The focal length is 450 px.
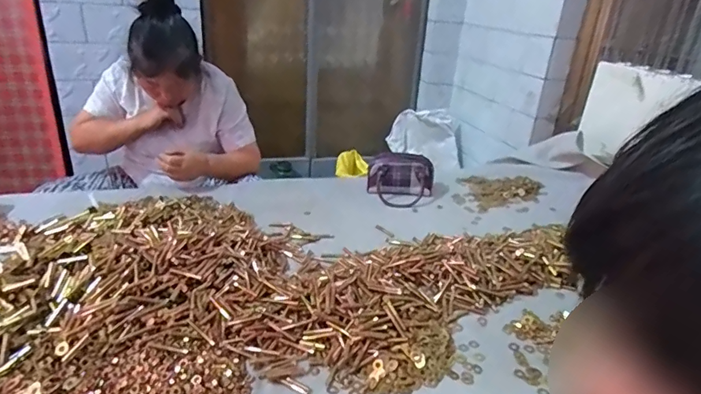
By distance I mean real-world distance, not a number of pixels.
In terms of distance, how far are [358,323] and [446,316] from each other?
170 mm

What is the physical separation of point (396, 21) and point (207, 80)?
40.83 inches

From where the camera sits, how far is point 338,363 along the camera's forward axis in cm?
65.9

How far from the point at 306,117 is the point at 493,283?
1.392 metres

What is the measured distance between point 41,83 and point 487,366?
181.0cm

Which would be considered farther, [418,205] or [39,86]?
[39,86]

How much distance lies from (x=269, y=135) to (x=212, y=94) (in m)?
0.749

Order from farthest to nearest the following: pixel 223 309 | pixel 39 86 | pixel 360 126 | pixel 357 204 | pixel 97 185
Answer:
1. pixel 360 126
2. pixel 39 86
3. pixel 97 185
4. pixel 357 204
5. pixel 223 309

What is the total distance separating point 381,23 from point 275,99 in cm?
57.5

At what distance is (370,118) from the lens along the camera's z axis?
222.4 centimetres

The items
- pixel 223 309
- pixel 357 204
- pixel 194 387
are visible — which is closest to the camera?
pixel 194 387

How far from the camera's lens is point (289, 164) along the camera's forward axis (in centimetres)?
208.0

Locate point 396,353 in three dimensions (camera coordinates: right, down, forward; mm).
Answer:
(68, 233, 673)

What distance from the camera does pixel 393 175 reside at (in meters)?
1.184

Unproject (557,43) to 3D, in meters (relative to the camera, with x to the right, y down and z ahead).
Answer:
(0.685, -0.507, 1.502)

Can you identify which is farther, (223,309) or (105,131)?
(105,131)

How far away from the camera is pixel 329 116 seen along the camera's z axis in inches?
85.84

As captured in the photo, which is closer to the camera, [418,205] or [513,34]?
[418,205]

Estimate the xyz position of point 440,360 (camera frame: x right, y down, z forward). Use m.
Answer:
(0.134, 0.244, 0.679)

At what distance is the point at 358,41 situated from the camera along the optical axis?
2.027m

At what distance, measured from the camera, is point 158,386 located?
59.0 cm

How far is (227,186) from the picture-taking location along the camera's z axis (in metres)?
1.230

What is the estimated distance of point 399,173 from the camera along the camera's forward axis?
1185 mm
